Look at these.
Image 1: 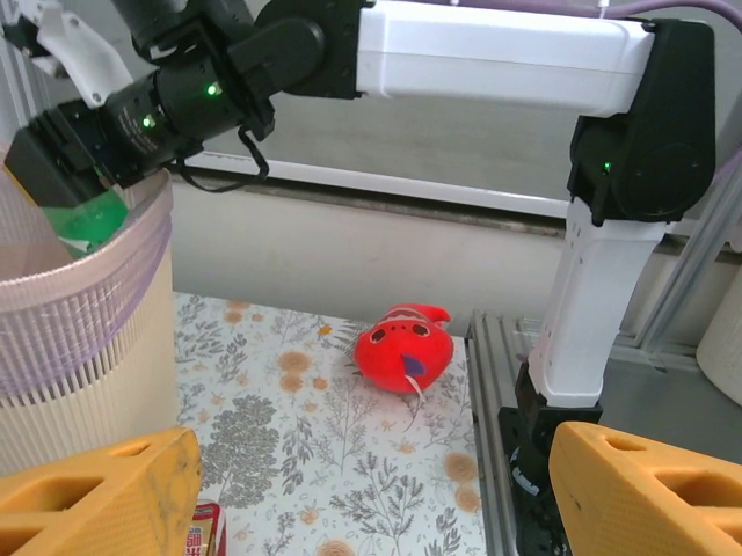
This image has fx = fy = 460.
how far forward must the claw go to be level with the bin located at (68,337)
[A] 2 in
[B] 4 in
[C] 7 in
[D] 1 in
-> [C] 7 in
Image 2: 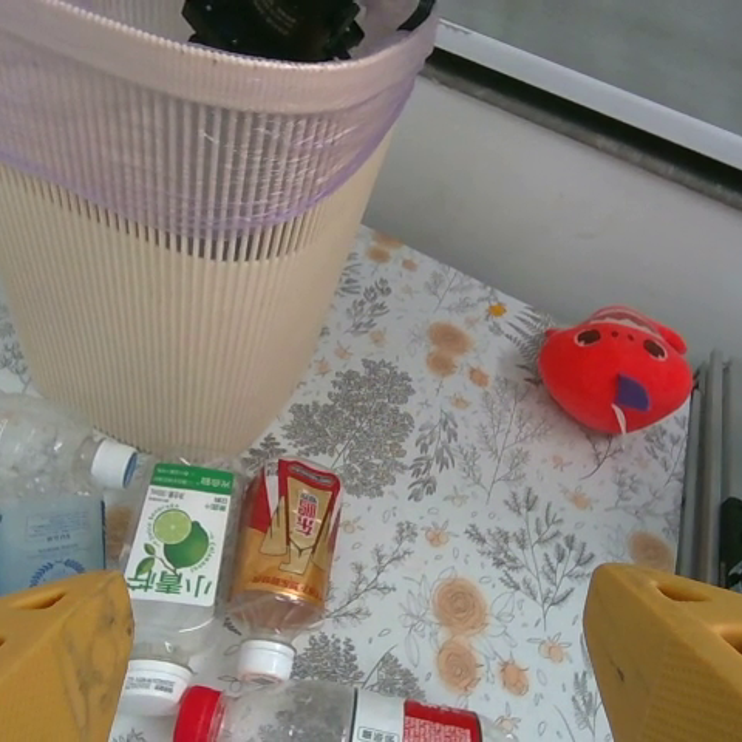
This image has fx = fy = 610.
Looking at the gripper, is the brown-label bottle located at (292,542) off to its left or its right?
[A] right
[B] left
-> [B] left
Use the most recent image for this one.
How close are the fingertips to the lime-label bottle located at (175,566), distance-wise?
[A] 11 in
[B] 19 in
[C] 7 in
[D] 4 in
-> [A] 11 in
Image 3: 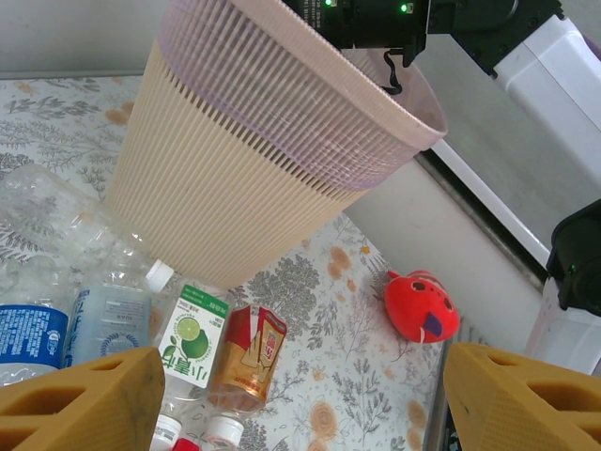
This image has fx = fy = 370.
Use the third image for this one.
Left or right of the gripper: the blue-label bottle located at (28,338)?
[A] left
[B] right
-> [A] left
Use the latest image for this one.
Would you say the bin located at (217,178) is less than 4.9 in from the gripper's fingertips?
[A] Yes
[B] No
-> [B] No
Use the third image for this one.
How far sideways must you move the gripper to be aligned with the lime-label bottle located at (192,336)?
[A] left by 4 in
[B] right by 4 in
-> [A] left by 4 in
